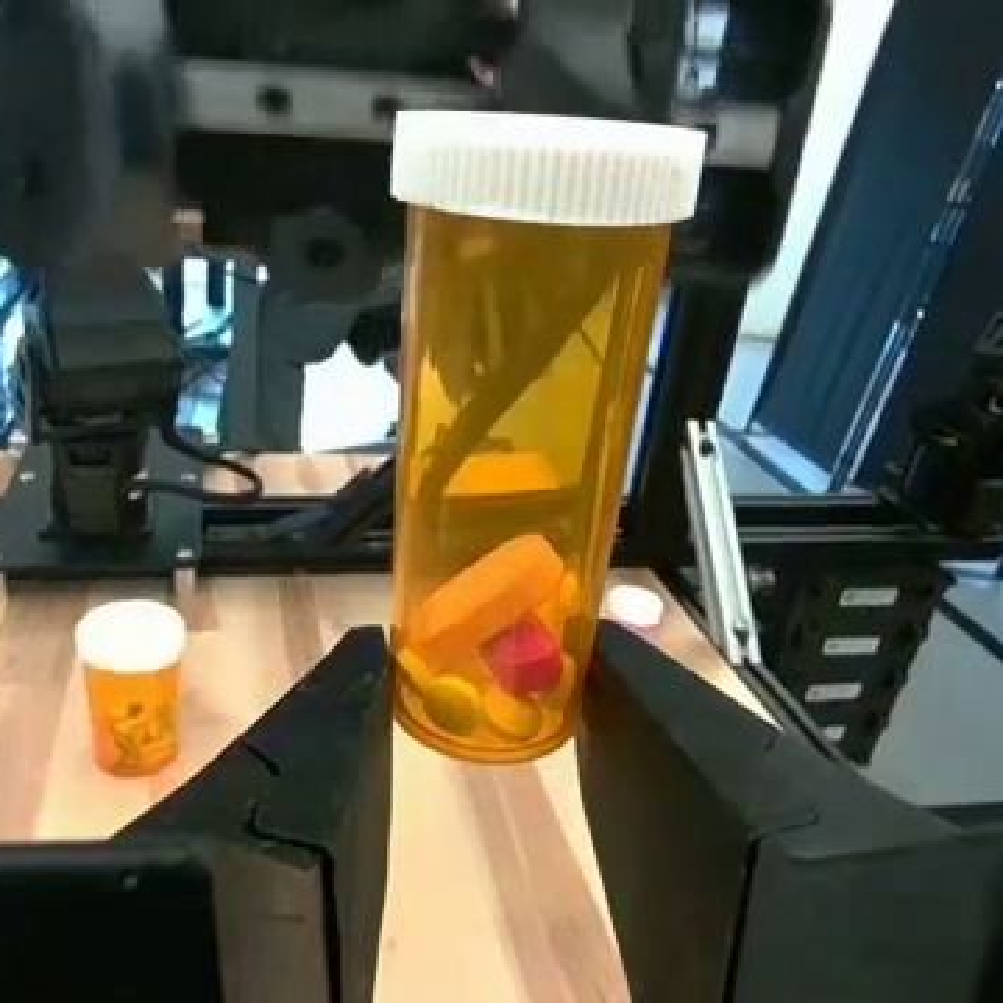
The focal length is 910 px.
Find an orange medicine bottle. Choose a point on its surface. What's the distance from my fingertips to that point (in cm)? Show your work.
Where the fingertips would meet: pixel (474, 667), depth ≈ 11.0 cm
Orange medicine bottle: pixel (544, 199), depth ≈ 7.1 cm
Forward = object depth − fingertip depth = 7.1 − 11.0 = -3.9 cm
Right of the fingertips ≈ 0.2 cm
Down from the fingertips ≈ -4.4 cm
Straight-line distance = √(forward² + right² + down²) = √((-3.9)² + 0.2² + (-4.4)²) = 5.9 cm
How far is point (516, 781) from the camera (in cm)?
42.0
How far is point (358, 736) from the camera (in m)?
0.07
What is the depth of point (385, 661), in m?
0.09
